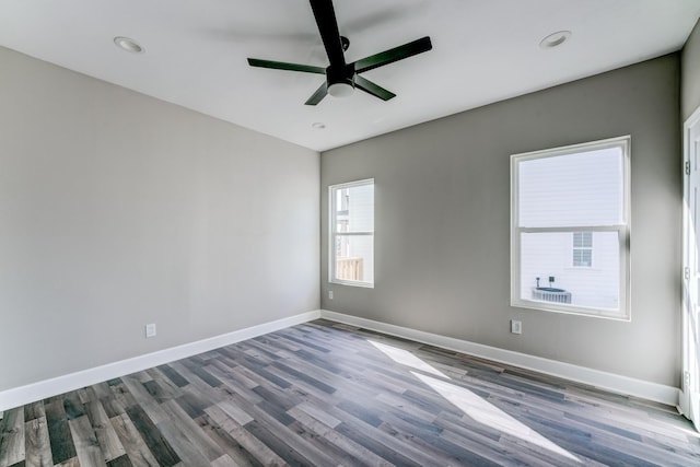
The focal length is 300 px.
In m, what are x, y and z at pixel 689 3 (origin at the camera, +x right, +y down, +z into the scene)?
(2.15, -1.45, 1.92)

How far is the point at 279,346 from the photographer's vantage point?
3688 millimetres

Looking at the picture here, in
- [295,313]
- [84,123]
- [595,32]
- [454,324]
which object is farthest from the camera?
[295,313]

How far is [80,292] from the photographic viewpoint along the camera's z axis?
8.87ft

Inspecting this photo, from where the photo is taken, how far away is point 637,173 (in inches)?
100

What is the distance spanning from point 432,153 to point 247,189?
2.44 m

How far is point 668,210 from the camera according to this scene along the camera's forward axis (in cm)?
243

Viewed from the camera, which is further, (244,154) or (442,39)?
(244,154)

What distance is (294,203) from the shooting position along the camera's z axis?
184 inches

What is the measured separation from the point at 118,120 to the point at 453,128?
354 cm

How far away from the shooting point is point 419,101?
3250 mm

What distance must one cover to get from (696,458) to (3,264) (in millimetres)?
4952

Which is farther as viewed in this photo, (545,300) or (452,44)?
(545,300)

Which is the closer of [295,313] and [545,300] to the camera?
[545,300]

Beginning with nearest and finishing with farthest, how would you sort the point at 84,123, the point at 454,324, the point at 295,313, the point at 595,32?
1. the point at 595,32
2. the point at 84,123
3. the point at 454,324
4. the point at 295,313

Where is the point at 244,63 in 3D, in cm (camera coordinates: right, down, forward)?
(-90, -144, 257)

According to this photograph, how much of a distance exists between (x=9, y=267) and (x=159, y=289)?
1102mm

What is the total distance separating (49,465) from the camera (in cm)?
178

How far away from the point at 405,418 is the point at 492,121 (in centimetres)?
303

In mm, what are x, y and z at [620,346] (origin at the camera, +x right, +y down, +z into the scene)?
(2334, 971, 2607)

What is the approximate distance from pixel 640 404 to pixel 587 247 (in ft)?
4.25

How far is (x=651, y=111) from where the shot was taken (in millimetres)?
2502

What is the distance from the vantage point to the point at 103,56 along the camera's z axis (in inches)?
97.7
